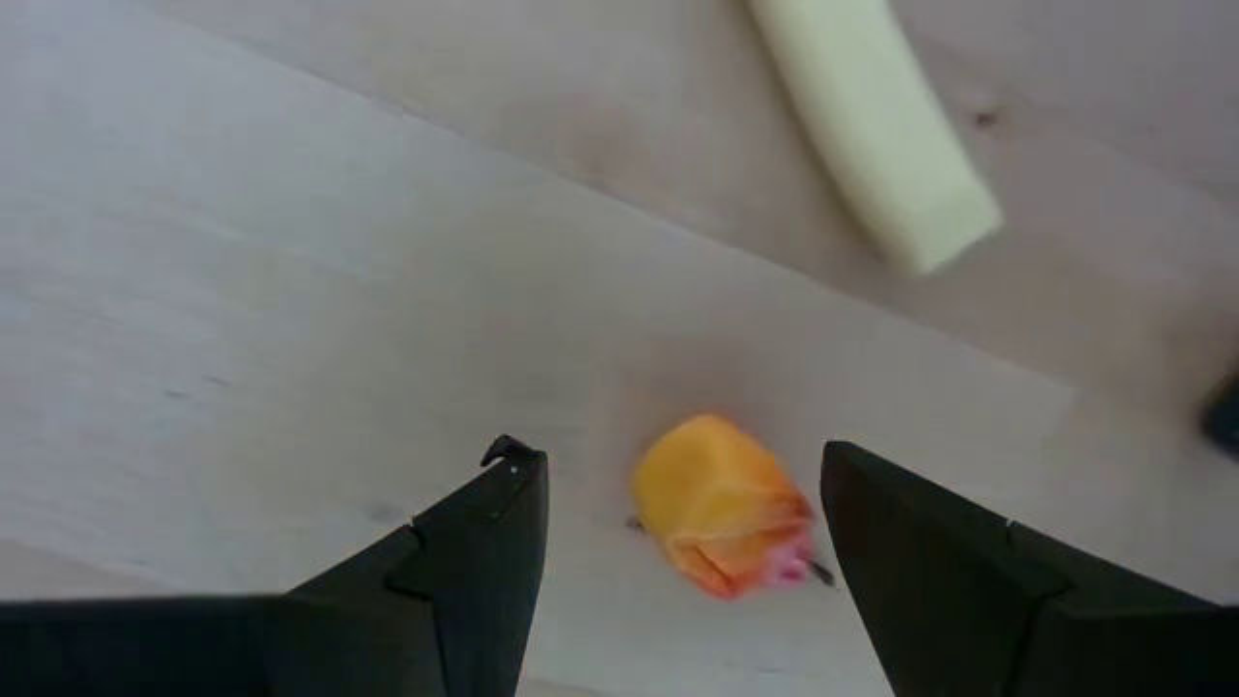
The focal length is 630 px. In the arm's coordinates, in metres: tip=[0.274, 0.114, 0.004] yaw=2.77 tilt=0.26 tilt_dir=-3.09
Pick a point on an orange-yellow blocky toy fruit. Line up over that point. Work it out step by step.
Orange-yellow blocky toy fruit: at (725, 512)
Where the gripper would land: (682, 464)
Offset right in the picture ≈ 0.002 m
Offset up in the picture ≈ -0.003 m
Picture right, in the arm's axes = (cos(yaw), sin(yaw)) = (cos(2.77), sin(2.77)) = (-0.932, 0.363)
Picture up, in the arm's axes = (-sin(yaw), cos(yaw)) = (-0.363, -0.932)
Move = offset right * picture right + offset up * picture up = 0.002 * (-0.932, 0.363) + (-0.003) * (-0.363, -0.932) = (-0.001, 0.004) m
Target = tip + move = (0.274, 0.114) + (-0.001, 0.004) = (0.273, 0.118) m
Distance to move = sqrt((-0.001)^2 + 0.004^2) = 0.004 m
Lined up already (within 0.02 m)? 0.004 < 0.02, so yes
